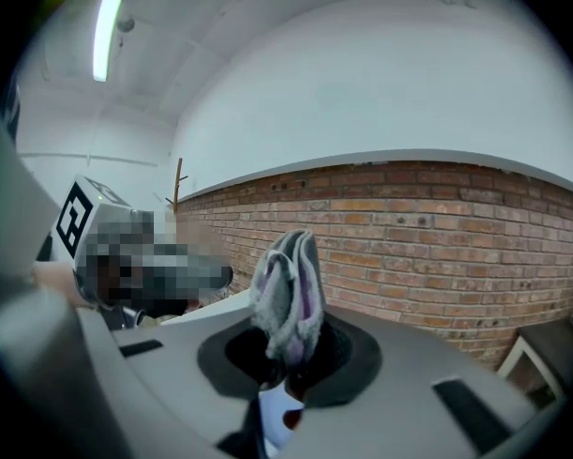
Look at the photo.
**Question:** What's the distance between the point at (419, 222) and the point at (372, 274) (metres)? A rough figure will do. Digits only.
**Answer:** 0.28

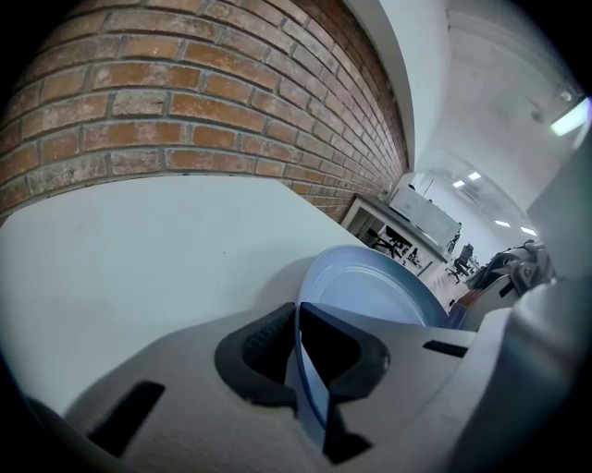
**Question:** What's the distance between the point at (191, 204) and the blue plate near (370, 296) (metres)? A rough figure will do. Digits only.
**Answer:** 0.31

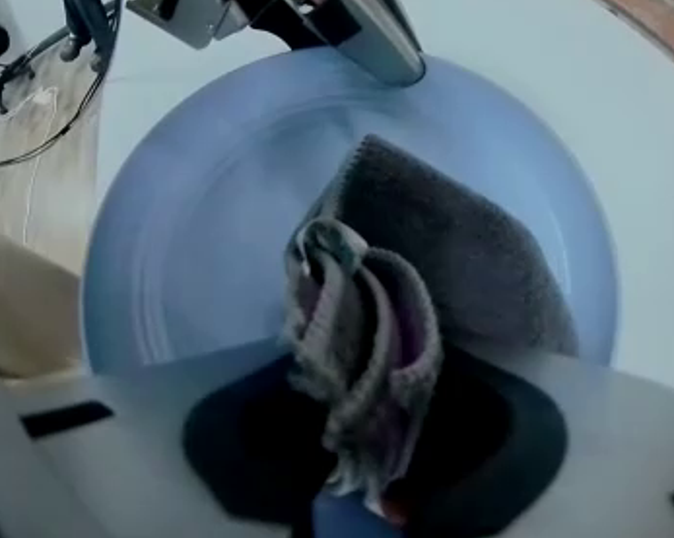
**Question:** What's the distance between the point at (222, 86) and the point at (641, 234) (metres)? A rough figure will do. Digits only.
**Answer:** 0.29

